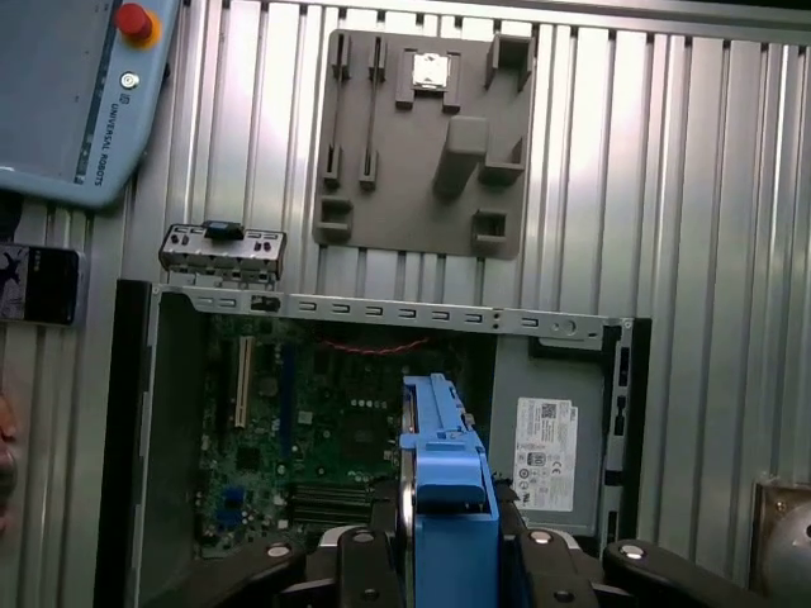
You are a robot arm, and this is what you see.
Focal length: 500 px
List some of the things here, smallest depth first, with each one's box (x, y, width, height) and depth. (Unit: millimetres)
- metal bracket: [158, 222, 128, 63]; 371 mm
- green motherboard: [195, 315, 299, 244]; 484 mm
- black smartphone: [0, 243, 86, 83]; 488 mm

